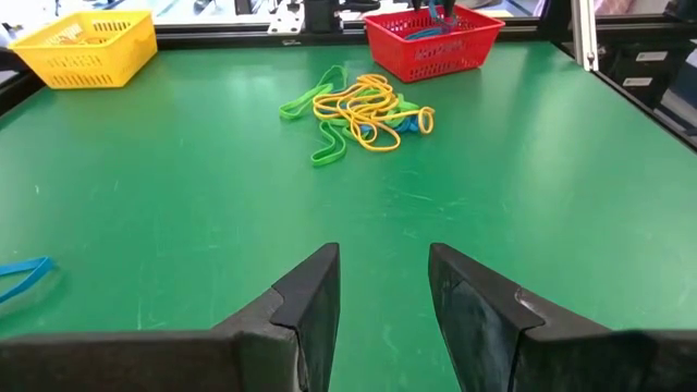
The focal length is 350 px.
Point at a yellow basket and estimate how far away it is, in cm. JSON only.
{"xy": [90, 50], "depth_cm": 40.1}
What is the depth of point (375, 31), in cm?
46.0
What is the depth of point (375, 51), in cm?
48.6
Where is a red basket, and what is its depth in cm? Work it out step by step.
Location: (427, 58)
Edges: (372, 51), (498, 32)
Size in pixels = sqrt((498 - 372)^2 + (51 - 32)^2) = 127 px
Actual size: about 16.2 cm
Depth = focal length * actual size / size in pixels = 350 * 16.2 / 127 = 44.6 cm
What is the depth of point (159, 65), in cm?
49.6
